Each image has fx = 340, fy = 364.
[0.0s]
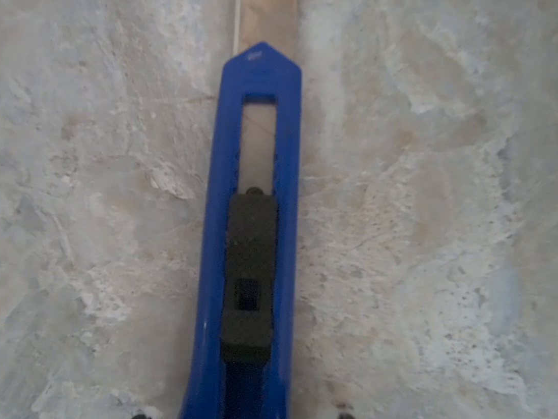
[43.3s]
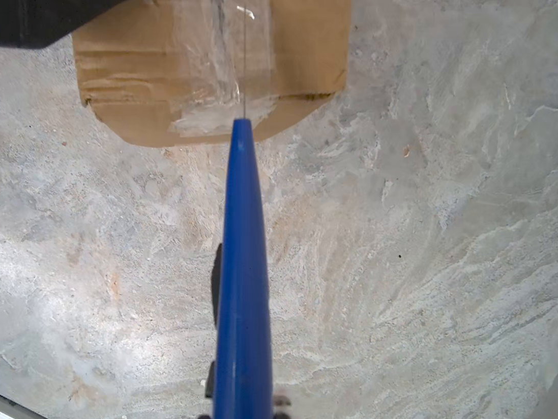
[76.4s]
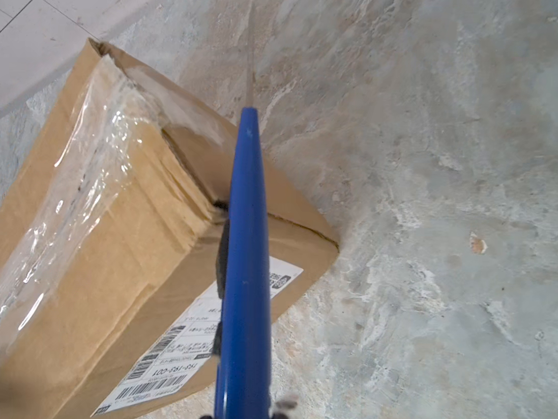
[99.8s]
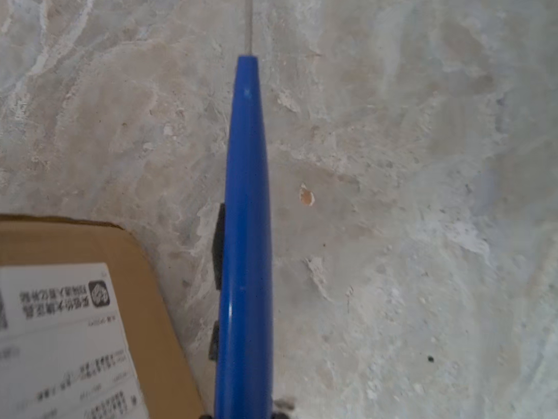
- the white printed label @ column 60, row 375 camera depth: 0.112 meters
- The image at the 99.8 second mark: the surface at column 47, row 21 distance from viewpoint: 0.226 meters
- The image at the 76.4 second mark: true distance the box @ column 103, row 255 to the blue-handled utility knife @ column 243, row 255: 0.078 meters
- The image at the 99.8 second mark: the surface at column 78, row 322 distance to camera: 0.130 meters
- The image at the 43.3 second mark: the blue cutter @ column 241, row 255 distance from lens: 0.088 meters
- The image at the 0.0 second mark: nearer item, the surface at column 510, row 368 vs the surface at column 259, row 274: The surface at column 259, row 274
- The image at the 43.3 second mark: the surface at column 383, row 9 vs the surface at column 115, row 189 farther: The surface at column 383, row 9
